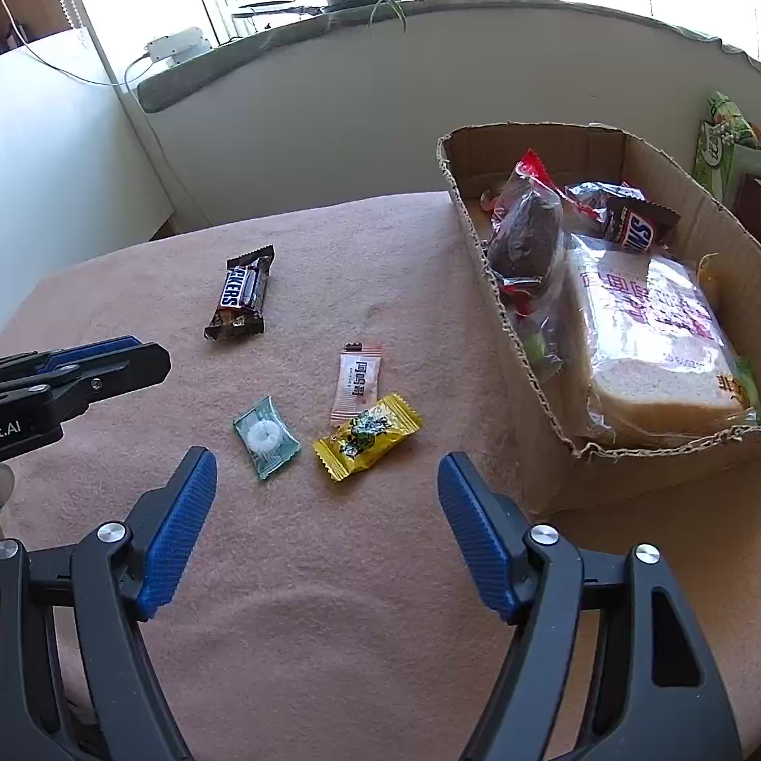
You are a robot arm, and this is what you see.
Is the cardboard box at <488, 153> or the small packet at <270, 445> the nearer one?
Between the cardboard box at <488, 153> and the small packet at <270, 445>, the lens is nearest to the small packet.
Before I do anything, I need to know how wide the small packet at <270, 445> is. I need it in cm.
Width-wise, the small packet at <270, 445> comes in at 2.3 cm.
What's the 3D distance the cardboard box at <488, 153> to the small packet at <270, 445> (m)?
The estimated distance from the small packet at <270, 445> to the cardboard box at <488, 153> is 0.259 m.
